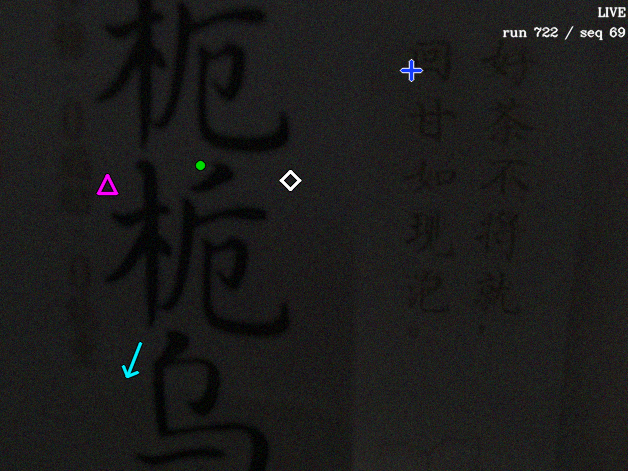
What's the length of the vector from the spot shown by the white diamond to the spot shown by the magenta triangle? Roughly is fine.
Around 12mm.

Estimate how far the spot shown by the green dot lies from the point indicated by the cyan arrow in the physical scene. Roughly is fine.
That's roughly 15mm.

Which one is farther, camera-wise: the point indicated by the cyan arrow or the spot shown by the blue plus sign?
Probably the spot shown by the blue plus sign.

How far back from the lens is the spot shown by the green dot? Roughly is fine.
It's roughly 46mm from the lens.

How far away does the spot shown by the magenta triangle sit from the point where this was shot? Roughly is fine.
The spot shown by the magenta triangle sits about 47mm away.

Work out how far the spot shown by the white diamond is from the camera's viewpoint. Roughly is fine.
About 46mm.

